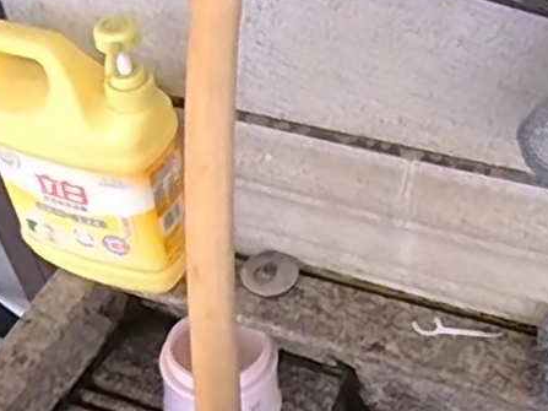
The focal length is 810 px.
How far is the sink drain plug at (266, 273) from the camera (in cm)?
67.5
